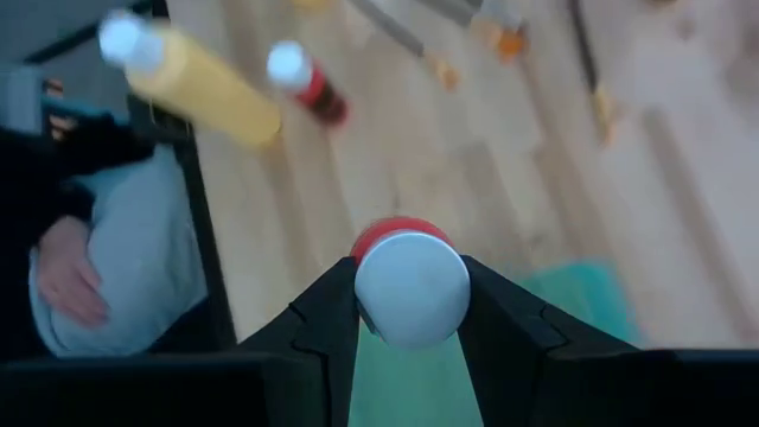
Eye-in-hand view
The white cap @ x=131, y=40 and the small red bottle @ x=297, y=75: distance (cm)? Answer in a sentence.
The direct distance between the white cap @ x=131, y=40 and the small red bottle @ x=297, y=75 works out to 10.0cm.
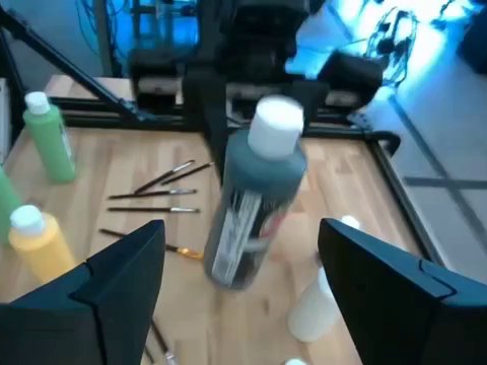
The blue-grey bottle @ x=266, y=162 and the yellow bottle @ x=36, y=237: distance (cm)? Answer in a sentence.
The direct distance between the blue-grey bottle @ x=266, y=162 and the yellow bottle @ x=36, y=237 works out to 28.5cm.
